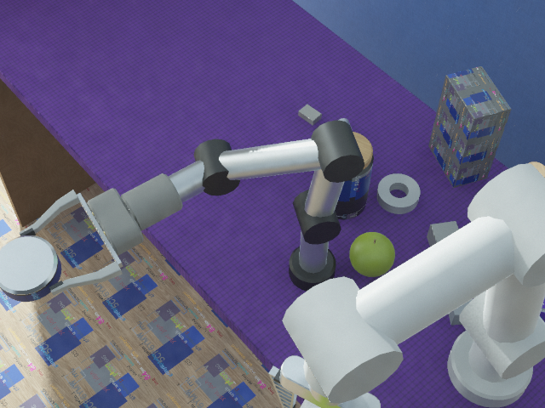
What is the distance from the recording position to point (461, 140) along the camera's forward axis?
1.361 metres

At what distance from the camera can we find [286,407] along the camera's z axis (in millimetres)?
1064

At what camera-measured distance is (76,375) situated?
2073 mm

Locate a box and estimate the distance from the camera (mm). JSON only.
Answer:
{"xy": [468, 126], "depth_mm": 1321}

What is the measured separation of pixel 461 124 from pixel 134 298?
1139 mm

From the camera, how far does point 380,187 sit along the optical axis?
141.5 cm

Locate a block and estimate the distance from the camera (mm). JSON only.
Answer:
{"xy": [310, 115], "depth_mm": 1516}

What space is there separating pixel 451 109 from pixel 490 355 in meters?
0.429

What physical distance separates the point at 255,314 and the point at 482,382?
34.6 centimetres

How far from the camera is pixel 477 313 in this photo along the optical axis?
1124 millimetres

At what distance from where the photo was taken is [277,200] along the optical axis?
1422 mm

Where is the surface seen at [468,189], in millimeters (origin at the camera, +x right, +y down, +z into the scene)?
(331, -25, 1439)

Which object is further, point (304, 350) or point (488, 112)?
point (488, 112)

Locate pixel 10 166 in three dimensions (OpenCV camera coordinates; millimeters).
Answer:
(-656, -95, 2138)

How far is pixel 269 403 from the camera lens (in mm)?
2035

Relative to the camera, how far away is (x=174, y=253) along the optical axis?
1358 millimetres

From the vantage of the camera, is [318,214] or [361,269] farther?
[361,269]

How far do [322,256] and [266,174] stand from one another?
7.18 inches

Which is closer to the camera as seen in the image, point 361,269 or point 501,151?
point 361,269
